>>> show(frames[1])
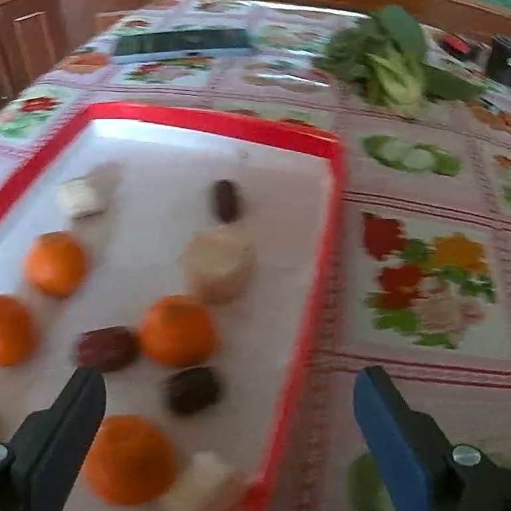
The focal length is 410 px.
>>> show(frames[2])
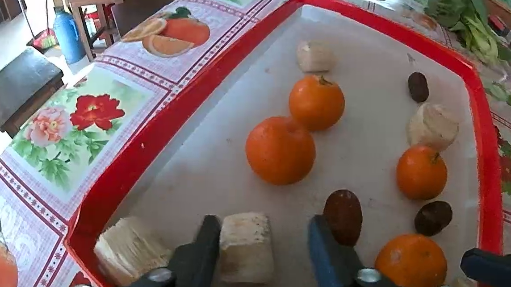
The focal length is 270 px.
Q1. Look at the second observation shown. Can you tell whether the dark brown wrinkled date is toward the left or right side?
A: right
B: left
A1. A: right

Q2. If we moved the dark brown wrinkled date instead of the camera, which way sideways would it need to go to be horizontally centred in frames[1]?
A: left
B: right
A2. B: right

